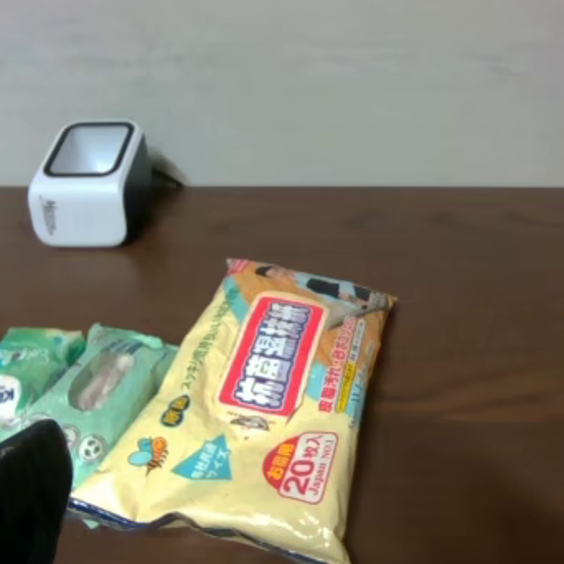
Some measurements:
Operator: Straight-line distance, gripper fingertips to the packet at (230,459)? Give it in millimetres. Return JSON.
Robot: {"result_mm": 186}
